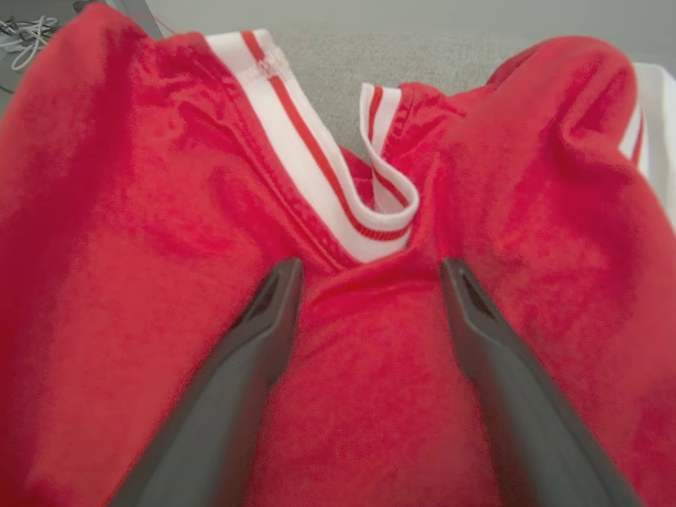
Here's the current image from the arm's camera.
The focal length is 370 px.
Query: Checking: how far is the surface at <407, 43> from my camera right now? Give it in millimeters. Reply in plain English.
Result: 205 millimeters or so.
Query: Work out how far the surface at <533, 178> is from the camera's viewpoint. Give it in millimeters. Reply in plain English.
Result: 99 millimeters or so.
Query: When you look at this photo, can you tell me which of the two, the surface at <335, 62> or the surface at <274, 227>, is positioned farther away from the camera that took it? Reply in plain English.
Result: The surface at <335, 62> is deeper.
